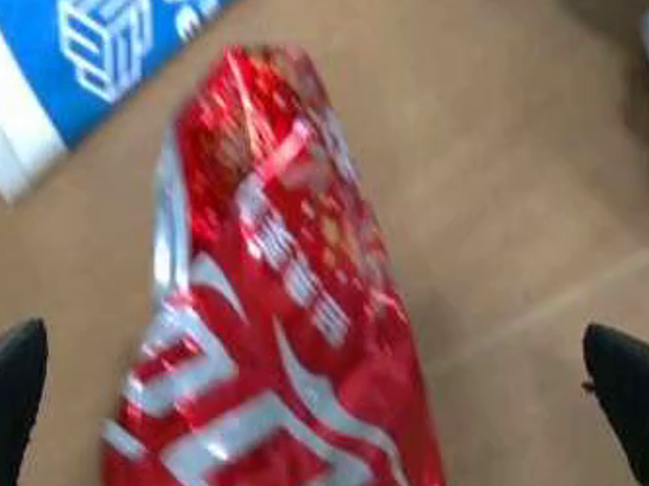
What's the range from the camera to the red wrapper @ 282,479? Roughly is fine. 0.11 m
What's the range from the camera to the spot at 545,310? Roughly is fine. 0.17 m
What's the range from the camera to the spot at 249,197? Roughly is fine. 0.12 m
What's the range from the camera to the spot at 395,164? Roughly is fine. 0.19 m
